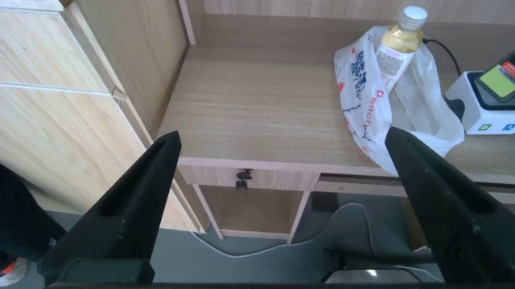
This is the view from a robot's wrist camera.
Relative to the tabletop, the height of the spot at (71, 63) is 15.9 cm.
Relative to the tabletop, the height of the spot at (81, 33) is 19.9 cm.
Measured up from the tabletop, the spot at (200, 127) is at 0.0 cm.
